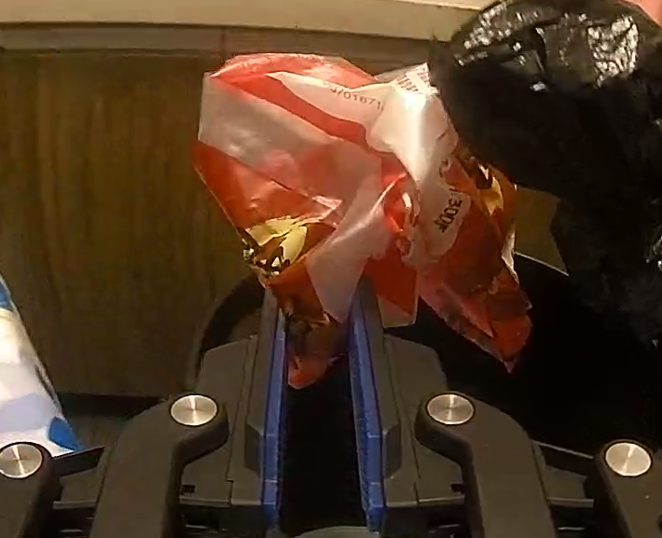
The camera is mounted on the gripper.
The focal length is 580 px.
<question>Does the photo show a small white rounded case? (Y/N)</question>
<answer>N.</answer>
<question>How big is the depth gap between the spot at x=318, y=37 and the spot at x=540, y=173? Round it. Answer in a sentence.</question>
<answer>The depth gap between the spot at x=540, y=173 and the farther spot at x=318, y=37 is 0.57 meters.</answer>
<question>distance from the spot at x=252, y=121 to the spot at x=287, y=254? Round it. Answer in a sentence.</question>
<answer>Taking depth into account, the spot at x=252, y=121 and the spot at x=287, y=254 are 0.03 meters apart.</answer>
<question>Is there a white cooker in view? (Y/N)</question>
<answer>N.</answer>
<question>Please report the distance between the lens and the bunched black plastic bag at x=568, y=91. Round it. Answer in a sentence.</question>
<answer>The range from the camera to the bunched black plastic bag at x=568, y=91 is 0.09 meters.</answer>
